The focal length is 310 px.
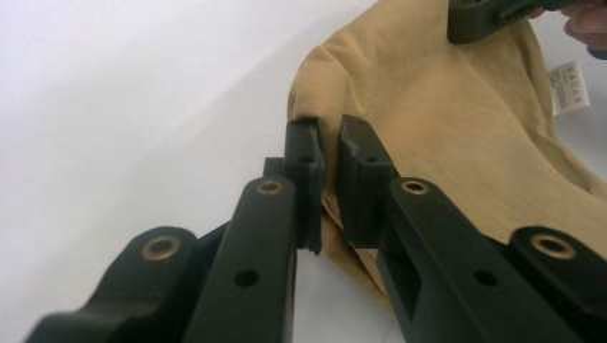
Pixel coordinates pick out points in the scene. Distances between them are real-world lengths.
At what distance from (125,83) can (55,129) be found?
0.039m

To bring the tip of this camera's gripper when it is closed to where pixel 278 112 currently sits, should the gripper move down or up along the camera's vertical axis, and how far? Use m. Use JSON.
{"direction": "up", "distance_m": 0.029}

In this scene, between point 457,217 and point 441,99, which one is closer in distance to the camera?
point 457,217

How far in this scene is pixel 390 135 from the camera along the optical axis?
15.6 centimetres

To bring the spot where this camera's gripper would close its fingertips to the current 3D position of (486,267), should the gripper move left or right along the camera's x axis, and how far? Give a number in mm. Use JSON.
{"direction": "right", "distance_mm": 27}

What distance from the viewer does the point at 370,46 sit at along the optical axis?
0.429 feet

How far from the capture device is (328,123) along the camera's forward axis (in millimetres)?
105

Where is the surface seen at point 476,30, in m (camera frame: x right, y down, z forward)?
(0.087, -0.071, 0.155)

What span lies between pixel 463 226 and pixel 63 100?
17.7cm

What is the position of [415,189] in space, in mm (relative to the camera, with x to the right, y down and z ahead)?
(28, 4, 79)

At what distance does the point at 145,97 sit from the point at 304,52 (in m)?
0.101

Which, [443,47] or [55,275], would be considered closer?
[55,275]

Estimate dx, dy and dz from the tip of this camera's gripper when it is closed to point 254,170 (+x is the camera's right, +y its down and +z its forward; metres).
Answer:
(-0.030, 0.004, 0.050)

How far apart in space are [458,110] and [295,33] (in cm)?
11.5

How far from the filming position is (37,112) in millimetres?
144

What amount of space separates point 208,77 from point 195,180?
0.210 ft

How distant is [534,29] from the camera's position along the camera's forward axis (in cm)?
29.1

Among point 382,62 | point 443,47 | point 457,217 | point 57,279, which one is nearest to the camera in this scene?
point 457,217

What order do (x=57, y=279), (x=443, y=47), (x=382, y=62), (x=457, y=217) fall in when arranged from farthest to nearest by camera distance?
(x=443, y=47), (x=382, y=62), (x=57, y=279), (x=457, y=217)

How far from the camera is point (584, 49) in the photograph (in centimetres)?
29.6

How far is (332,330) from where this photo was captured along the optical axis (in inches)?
5.24

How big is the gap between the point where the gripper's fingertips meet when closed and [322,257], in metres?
0.058

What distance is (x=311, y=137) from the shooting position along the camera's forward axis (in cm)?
9.7

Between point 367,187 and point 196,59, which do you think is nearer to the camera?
point 367,187

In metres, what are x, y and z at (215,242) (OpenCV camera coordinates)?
(-0.021, 0.017, 0.074)

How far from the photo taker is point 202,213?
142 mm
